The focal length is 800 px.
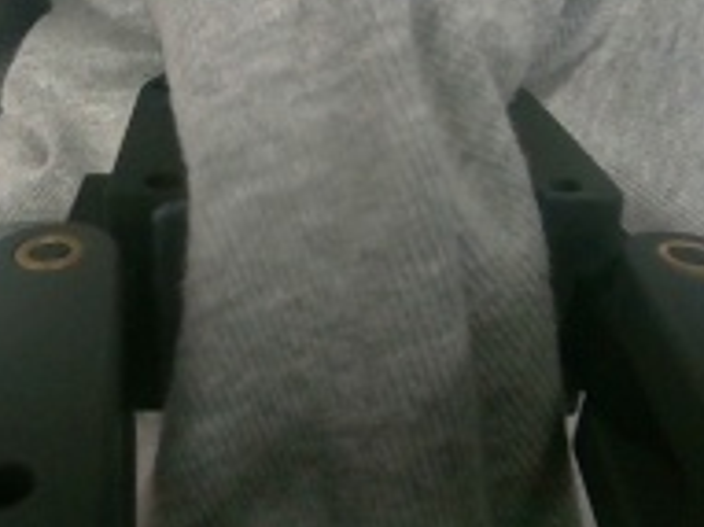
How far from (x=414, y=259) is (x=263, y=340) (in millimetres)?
15

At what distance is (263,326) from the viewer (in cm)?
7.0

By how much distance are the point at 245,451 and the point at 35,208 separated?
0.053 m

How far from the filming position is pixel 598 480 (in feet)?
0.271

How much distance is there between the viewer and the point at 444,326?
71 millimetres

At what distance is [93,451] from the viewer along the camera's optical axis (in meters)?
0.056

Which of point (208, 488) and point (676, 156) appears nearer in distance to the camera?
point (208, 488)

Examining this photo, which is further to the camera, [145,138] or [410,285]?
[145,138]

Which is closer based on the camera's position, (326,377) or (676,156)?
(326,377)

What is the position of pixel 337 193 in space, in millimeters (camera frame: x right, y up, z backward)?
(-2, 6, -70)

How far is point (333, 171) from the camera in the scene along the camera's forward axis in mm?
70

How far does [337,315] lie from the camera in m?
0.070

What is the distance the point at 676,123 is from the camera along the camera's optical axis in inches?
4.53

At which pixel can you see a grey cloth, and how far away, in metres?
[322,60], 0.070 metres

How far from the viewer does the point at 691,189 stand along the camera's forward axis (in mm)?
115

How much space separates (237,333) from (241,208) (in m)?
0.011

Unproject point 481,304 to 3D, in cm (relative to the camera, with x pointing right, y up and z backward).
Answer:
(1.2, -0.4, -7.7)
